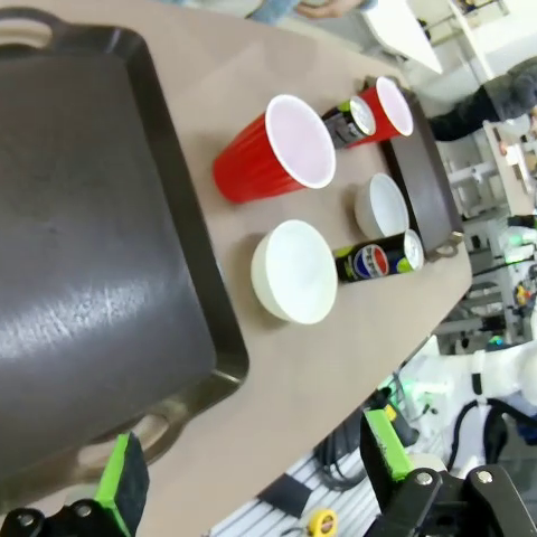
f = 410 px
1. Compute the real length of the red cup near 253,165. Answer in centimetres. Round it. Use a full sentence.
The physical length of the red cup near 253,165 comes to roughly 12 cm.
